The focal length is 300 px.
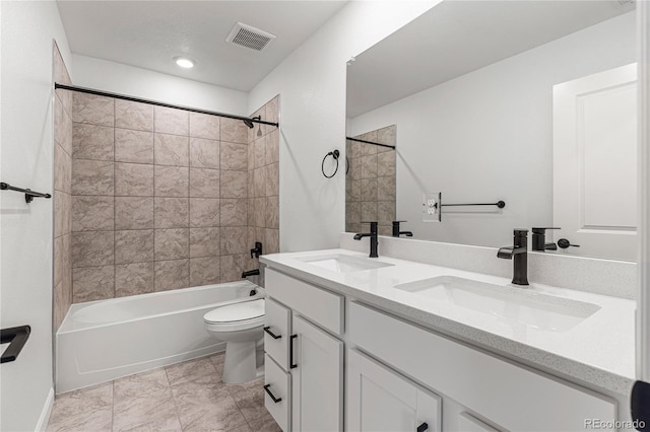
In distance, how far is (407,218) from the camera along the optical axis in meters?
1.54

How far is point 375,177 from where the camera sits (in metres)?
1.76

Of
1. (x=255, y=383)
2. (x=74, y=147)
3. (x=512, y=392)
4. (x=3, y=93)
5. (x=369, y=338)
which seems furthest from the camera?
(x=74, y=147)

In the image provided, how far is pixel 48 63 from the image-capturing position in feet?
5.94

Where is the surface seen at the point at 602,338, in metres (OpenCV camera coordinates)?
(0.54, 0.24, 0.58)

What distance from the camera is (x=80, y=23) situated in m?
2.17

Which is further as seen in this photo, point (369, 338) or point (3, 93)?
point (3, 93)

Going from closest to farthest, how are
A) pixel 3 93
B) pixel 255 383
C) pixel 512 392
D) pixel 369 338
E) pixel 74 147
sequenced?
pixel 512 392, pixel 369 338, pixel 3 93, pixel 255 383, pixel 74 147

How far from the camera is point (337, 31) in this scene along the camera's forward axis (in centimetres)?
198

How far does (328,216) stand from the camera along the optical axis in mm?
2102

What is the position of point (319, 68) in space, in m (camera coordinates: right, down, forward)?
(-0.04, -1.07, 2.17)

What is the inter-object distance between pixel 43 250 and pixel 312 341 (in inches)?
65.2

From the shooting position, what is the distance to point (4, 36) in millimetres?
1158

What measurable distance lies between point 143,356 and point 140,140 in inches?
75.5

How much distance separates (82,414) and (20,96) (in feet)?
5.89

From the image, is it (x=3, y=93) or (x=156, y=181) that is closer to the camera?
(x=3, y=93)

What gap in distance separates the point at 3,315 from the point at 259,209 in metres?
2.11

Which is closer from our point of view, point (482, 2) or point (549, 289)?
point (549, 289)

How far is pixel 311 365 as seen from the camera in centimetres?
121

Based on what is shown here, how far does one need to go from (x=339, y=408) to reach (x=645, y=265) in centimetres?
99

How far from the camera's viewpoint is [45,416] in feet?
5.54

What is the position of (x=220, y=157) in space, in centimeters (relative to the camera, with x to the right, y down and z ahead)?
(-114, -64, 328)

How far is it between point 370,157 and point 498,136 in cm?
75
